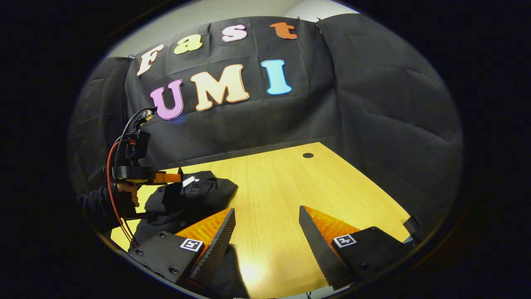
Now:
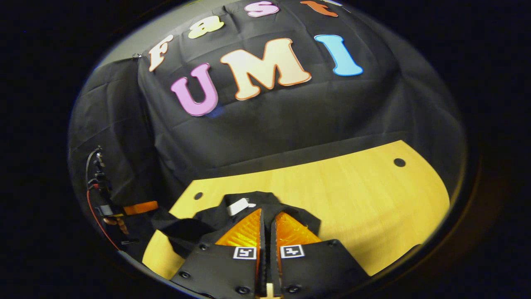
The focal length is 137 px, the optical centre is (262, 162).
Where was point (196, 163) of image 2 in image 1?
[160, 158]
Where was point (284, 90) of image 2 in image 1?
[229, 105]
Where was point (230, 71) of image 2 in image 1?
[195, 88]
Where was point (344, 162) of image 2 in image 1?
[265, 155]
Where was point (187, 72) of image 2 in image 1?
[165, 83]
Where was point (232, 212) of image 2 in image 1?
[183, 185]
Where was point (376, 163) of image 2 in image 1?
[288, 156]
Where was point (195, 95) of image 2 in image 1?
[167, 103]
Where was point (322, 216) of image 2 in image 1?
[239, 182]
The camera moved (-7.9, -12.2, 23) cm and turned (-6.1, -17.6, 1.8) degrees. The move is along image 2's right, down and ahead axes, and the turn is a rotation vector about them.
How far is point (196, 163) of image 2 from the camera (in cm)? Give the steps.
In image 1: (160, 158)
Lens distortion: too large to triangulate
Depth by eye ≈ 85.7 cm
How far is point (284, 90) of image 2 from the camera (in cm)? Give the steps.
In image 1: (229, 105)
Lens distortion: too large to triangulate
Depth by eye ≈ 52.0 cm
